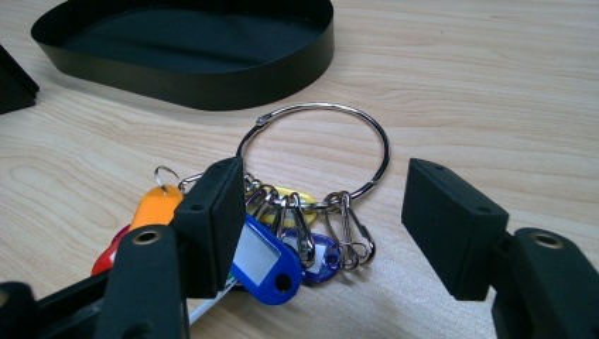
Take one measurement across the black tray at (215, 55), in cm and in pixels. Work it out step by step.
Actual size ≈ 23.9 cm
Edge pixels: (47, 55), (332, 55)
Size in the image = 332 - 47 = 285 px
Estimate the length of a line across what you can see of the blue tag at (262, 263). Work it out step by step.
Actual size ≈ 2.1 cm
Edge pixels: (243, 286), (281, 241)
Size in the image = √((281 - 243)² + (286 - 241)²) = 59 px
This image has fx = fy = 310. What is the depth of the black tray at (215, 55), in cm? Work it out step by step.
Depth = focal length · actual size / size in the image = 310 · 23.9 / 285 = 26.0 cm
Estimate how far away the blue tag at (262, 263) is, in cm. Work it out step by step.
Depth = focal length · actual size / size in the image = 310 · 2.1 / 59 = 11.0 cm
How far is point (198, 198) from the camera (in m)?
0.073
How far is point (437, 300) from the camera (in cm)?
12.1
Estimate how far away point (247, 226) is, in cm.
11.8
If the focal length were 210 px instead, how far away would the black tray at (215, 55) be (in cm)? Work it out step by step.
Depth = focal length · actual size / size in the image = 210 · 23.9 / 285 = 17.6 cm
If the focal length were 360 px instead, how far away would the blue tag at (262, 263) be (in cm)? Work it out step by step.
Depth = focal length · actual size / size in the image = 360 · 2.1 / 59 = 12.8 cm
